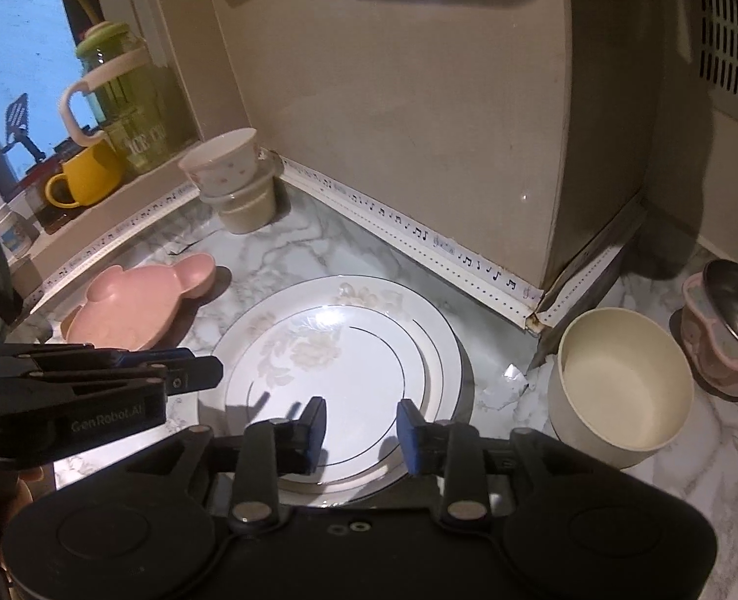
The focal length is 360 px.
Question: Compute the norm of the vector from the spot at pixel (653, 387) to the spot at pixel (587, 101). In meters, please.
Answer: About 0.217 meters

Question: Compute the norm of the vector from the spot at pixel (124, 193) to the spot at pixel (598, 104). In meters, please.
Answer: About 0.571 meters

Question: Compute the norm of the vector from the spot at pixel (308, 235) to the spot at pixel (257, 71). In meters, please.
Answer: About 0.233 meters

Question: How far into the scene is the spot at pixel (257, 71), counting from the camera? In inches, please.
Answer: About 15.3 inches

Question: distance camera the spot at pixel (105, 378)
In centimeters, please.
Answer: About 12.6 centimeters

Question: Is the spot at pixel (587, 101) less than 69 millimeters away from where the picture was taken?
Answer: No

